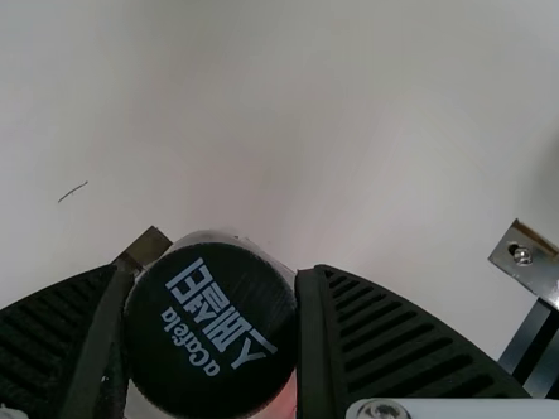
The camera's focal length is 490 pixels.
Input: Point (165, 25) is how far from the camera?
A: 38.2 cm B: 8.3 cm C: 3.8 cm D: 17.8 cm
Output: A
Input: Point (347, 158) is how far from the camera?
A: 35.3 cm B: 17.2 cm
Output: A
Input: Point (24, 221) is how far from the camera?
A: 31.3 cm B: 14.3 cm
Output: A
